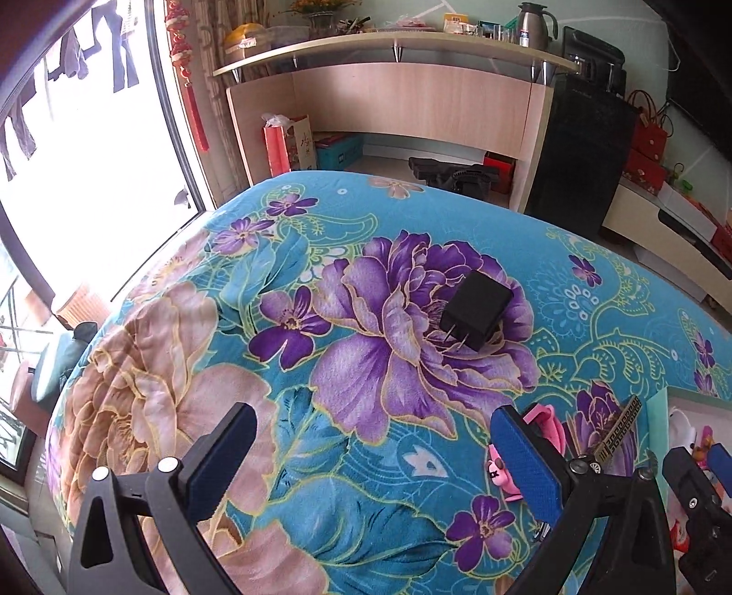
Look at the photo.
So how far away from us is the spot at (368, 400) in this picture?
Answer:
approx. 7.1 inches
So how far away from us is the spot at (217, 165) in this picture?
Answer:
approx. 41.9 inches
So how far away from us is the spot at (336, 154) in this picture?
Answer:
approx. 49.2 inches
So how far away from us is the spot at (405, 172) in this picture?
Answer:
approx. 51.2 inches
So how far away from us is the spot at (170, 152) in this picture?
Answer:
approx. 37.6 inches
So how far away from us is the spot at (191, 159) in this picture?
Answer:
approx. 38.9 inches
Estimate, in the real 3D scene, the distance from the spot at (368, 400) to the spot at (191, 159).
Answer:
approx. 57.5 inches
